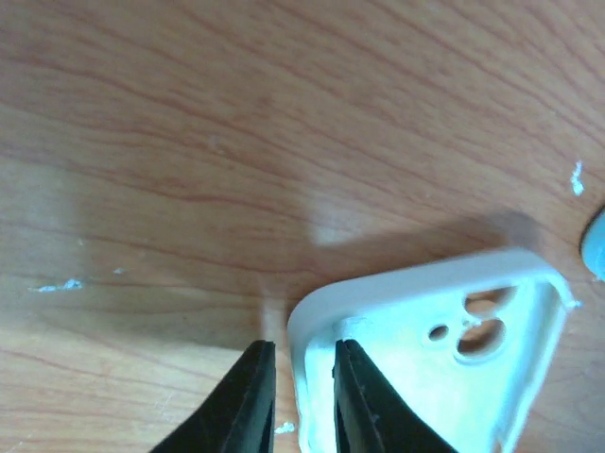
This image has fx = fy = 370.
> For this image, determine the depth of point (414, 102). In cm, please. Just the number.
7.8
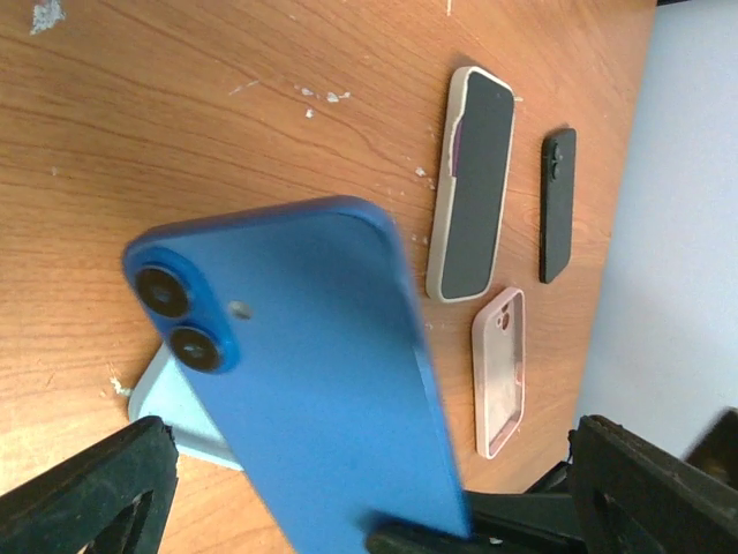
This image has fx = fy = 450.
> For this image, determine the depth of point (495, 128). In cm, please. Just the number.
30.9
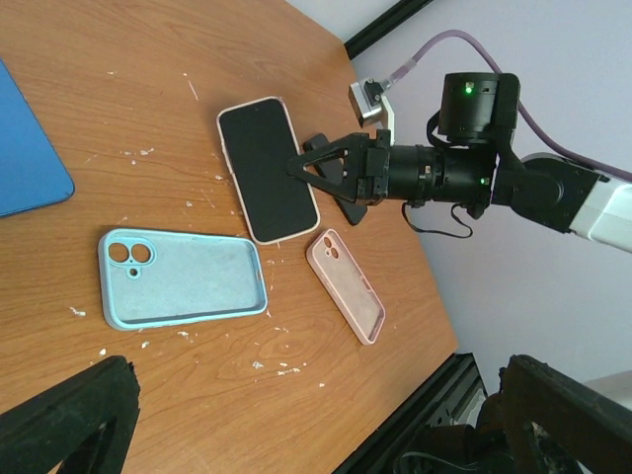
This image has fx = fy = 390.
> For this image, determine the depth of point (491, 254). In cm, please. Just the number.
74.3
